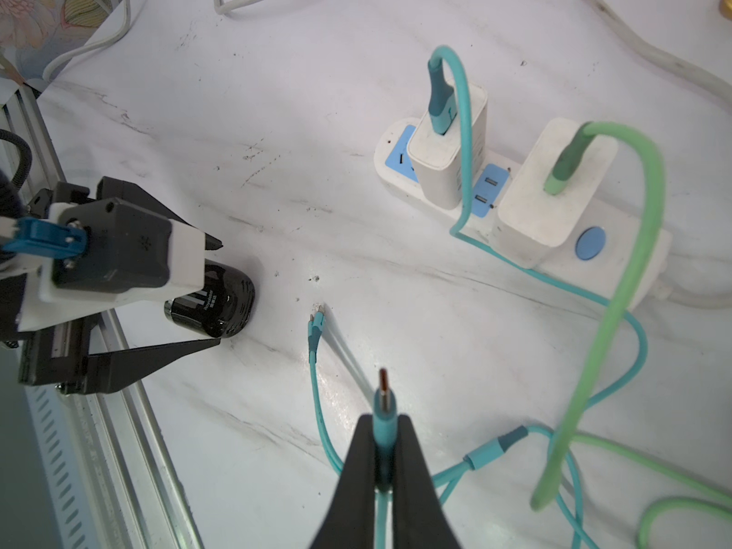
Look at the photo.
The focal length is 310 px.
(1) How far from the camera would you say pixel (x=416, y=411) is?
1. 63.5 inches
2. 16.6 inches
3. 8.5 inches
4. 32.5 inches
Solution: 3
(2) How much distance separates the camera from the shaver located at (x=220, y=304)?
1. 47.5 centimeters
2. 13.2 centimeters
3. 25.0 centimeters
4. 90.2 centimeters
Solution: 3
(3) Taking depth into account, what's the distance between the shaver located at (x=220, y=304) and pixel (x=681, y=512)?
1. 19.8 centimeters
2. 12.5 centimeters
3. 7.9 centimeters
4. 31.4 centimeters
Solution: 4
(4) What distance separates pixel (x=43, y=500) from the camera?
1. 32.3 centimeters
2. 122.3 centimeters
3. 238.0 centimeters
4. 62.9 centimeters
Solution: 1
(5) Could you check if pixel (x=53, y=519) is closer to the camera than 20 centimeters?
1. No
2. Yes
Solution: 1
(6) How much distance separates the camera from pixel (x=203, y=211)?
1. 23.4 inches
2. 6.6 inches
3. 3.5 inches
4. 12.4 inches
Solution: 4
